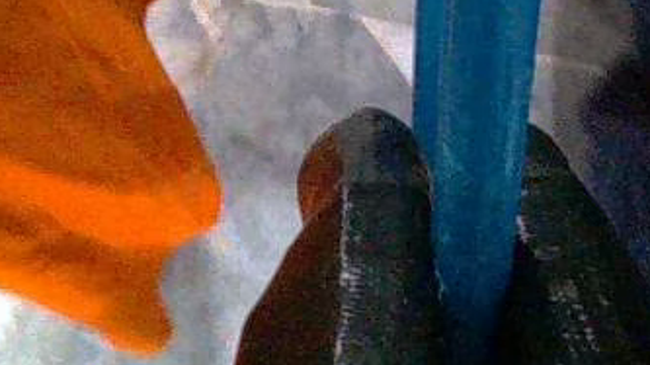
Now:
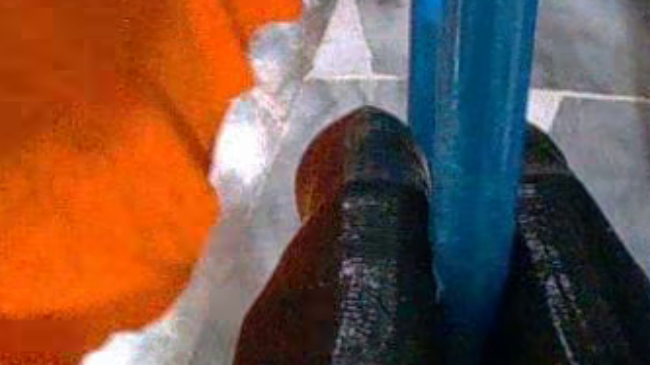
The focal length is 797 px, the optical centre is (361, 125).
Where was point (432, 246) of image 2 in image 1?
on the gripper
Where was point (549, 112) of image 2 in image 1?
hidden
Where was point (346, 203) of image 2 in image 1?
on the gripper
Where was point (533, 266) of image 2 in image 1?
on the gripper
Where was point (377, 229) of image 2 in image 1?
on the gripper
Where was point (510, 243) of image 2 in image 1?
on the gripper
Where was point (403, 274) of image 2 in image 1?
on the gripper
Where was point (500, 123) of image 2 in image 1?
on the gripper
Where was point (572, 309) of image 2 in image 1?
on the gripper
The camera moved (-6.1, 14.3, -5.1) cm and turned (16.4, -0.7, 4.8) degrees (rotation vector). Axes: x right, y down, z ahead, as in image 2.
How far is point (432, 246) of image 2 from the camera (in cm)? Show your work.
Same point in image 1: it moves with the camera, so can't triangulate
Estimated depth ≈ 6.8 cm
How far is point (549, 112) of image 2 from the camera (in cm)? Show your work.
Same point in image 1: hidden, so can't triangulate
Estimated depth ≈ 77.2 cm
